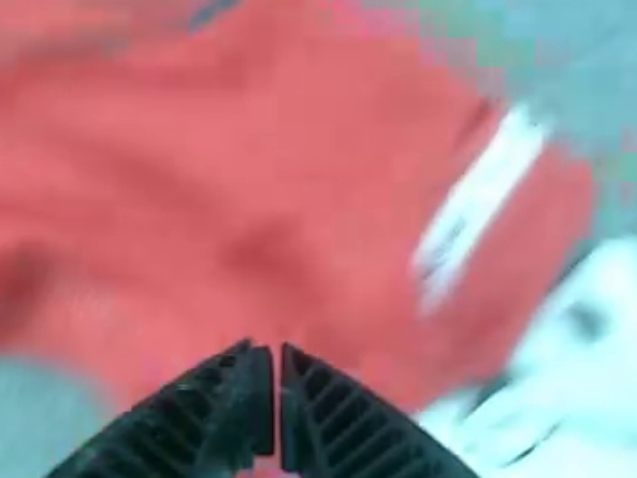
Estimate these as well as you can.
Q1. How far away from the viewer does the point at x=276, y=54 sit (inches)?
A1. 7.5 in

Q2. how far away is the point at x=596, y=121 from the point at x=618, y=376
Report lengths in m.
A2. 0.065 m

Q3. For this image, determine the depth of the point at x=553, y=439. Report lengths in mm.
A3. 209 mm

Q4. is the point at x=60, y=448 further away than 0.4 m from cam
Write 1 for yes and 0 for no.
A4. 0

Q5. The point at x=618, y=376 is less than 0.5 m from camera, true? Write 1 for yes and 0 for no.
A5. 1

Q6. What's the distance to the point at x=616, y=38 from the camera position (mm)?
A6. 204 mm

